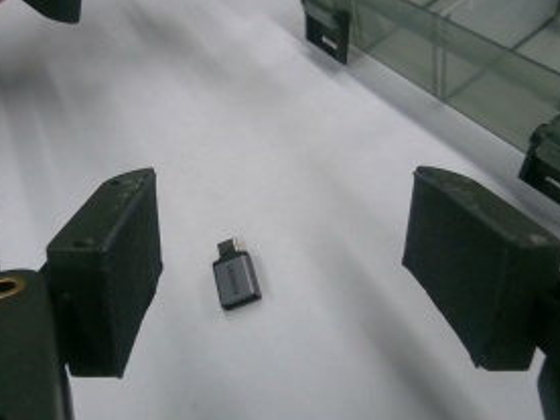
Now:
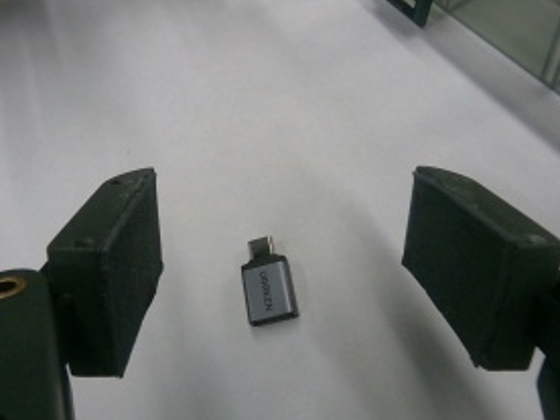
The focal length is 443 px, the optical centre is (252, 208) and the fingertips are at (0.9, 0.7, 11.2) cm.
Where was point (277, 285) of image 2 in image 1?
[241, 273]
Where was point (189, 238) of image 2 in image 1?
[170, 247]
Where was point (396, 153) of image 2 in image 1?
[331, 163]
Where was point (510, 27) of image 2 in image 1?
[406, 59]
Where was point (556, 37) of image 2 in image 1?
[435, 63]
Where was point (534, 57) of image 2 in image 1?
[428, 80]
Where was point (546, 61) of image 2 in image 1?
[434, 82]
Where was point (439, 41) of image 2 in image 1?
[359, 74]
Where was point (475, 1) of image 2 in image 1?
[384, 41]
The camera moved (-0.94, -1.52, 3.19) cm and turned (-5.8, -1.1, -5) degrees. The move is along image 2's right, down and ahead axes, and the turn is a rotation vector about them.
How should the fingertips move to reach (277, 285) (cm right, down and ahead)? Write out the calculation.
Match in image 1: (241, 273)
Lens distortion: small
Without the rotation = (241, 273) rotated by (5.8, 1.1, 5) degrees = (246, 227)
Parallax in y = 227 - 285 = -58 px
Pixels from centre = 227 - 208 = 19 px
Depth = (focal length × move down - pixels from centre × move ahead) / parallax = (443 × (-1.52) - 19 × 3.19) / (-58) = (-673.36 - 60.61) / (-58) = -733.97 / (-58) = 12.7 cm
Right of the camera = (x - centre x) × depth / focal length = (277 - 252) × 12.7 / 443 = 0.7 cm
Down from the camera = (y - centre y) × depth / focal length = (285 - 208) × 12.7 / 443 = 2.2 cm
Offset = (right, down, depth) - fingertips = (0.7, 2.2, 12.7) - (0.9, 0.7, 11.2) = (-0.2, 1.5, 1.5) cm
Between the fingers? no
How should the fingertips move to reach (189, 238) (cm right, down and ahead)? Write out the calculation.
Match in image 1: (170, 247)
Lens distortion: small
Without the rotation = (170, 247) rotated by (5.8, 1.1, 5) degrees = (178, 195)
Parallax in y = 195 - 238 = -43 px
Pixels from centre = 195 - 208 = -13 px
Depth = (focal length × move down - pixels from centre × move ahead) / parallax = (443 × (-1.52) - (-13) × 3.19) / (-43) = (-673.36 - (-41.47)) / (-43) = -631.89 / (-43) = 14.7 cm
Right of the camera = (x - centre x) × depth / focal length = (189 - 252) × 14.7 / 443 = -2.1 cm
Down from the camera = (y - centre y) × depth / focal length = (238 - 208) × 14.7 / 443 = 1.0 cm
Offset = (right, down, depth) - fingertips = (-2.1, 1.0, 14.7) - (0.9, 0.7, 11.2) = (-3.0, 0.3, 3.5) cm
Between the fingers? no
